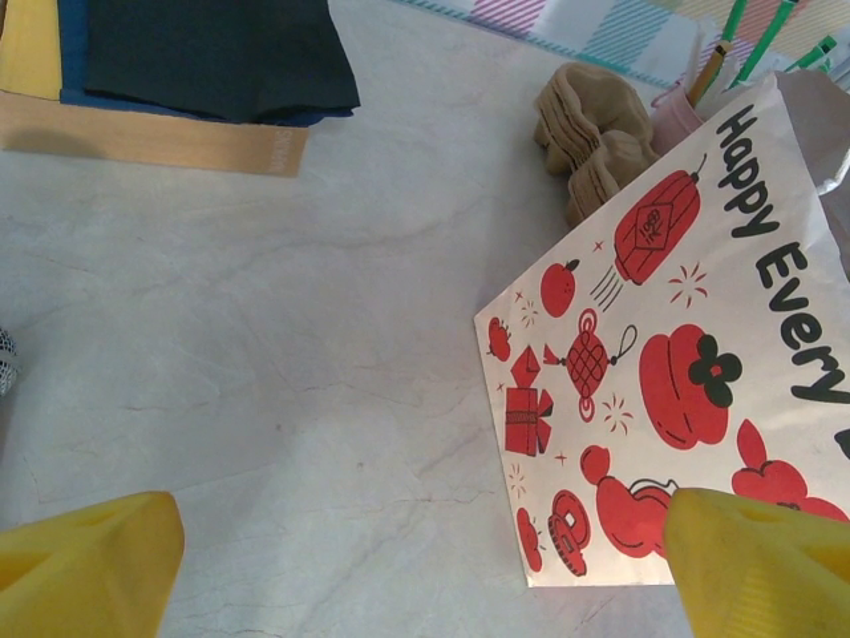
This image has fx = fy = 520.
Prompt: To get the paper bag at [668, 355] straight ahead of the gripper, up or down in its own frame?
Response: down

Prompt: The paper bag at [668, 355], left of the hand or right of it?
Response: right

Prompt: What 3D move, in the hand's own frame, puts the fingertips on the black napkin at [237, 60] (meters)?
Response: left: 0.145 m, up: 0.078 m, forward: 0.399 m

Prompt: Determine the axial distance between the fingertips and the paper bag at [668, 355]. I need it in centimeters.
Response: 14.7 cm

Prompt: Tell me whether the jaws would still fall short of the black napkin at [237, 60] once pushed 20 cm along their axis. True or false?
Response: true

